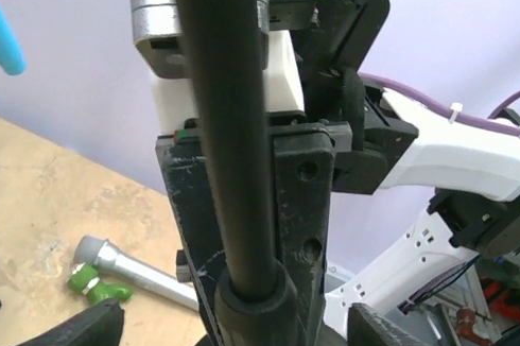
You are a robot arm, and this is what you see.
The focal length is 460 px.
- fingertips to the stand @ (227, 136) under 1.9 inches? (yes/no)
- No.
